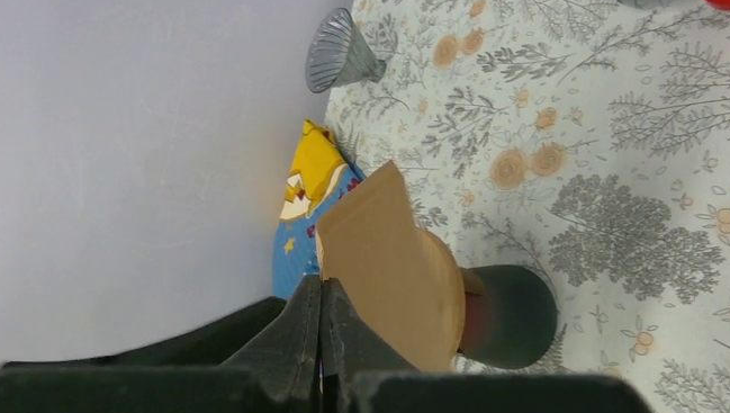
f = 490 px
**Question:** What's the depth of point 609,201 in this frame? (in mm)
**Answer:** around 391 mm

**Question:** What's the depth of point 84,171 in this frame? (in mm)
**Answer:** around 637 mm

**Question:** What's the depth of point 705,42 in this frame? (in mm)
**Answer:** around 362 mm

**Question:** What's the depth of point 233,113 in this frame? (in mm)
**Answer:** around 743 mm

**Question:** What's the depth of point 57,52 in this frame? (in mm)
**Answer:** around 597 mm

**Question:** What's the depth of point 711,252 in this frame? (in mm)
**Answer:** around 331 mm

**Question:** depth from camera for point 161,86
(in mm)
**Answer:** around 676 mm

